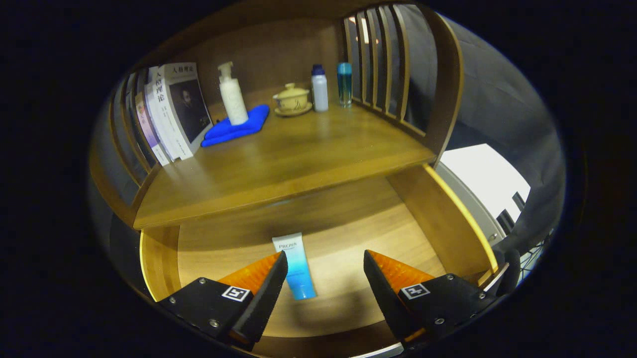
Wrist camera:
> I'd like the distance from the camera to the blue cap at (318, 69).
~0.257 m
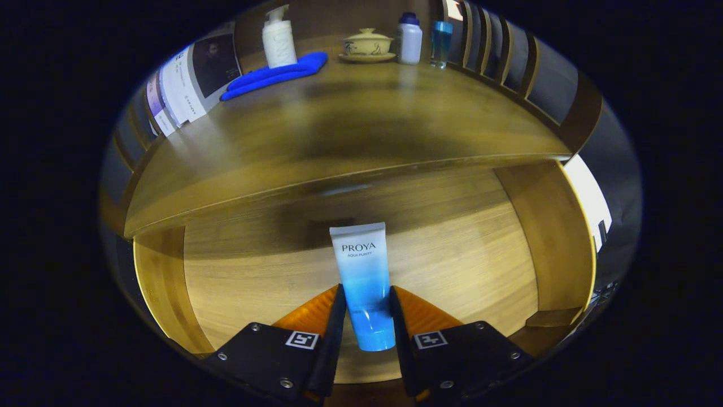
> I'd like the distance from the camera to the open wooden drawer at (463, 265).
~0.172 m
